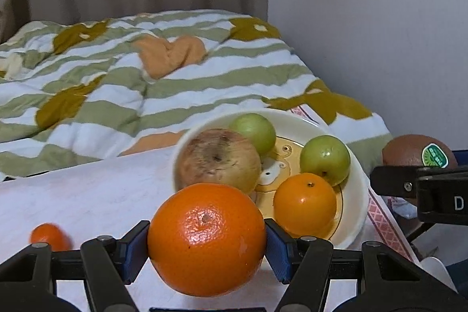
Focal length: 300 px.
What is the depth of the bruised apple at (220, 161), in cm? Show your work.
True size ≈ 7.6 cm
Edges: (177, 157), (261, 165)
Apparent size = √((261 - 177)² + (165 - 157)²) = 84 px
Distance = focal length × true size / apparent size = 300 × 7.6 / 84 = 27.1 cm
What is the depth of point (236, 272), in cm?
12.0
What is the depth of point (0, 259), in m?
0.24
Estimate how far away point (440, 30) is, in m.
0.49
